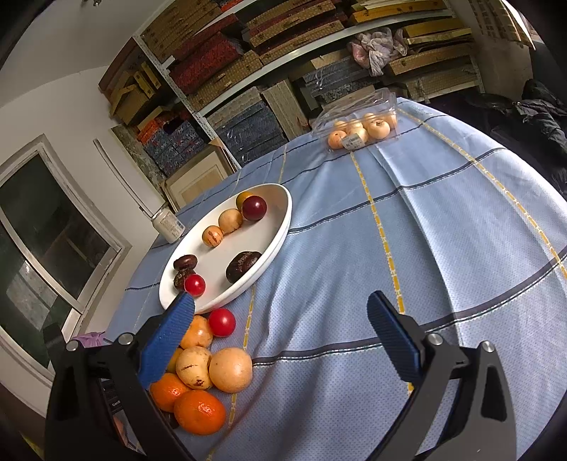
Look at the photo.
**Question:** Estimate the distance between the camera and the spot at (377, 223). I need it in cm. Return JSON.
**Answer:** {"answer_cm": 21.6}

**Question:** Can you tell me which is farther away, the spot at (295, 177) or the spot at (133, 204)? Return JSON.
**Answer:** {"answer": "spot at (133, 204)"}

**Question:** Work out whether the spot at (256, 107) or the spot at (411, 277) is the more distant one. Return JSON.
**Answer:** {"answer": "spot at (256, 107)"}

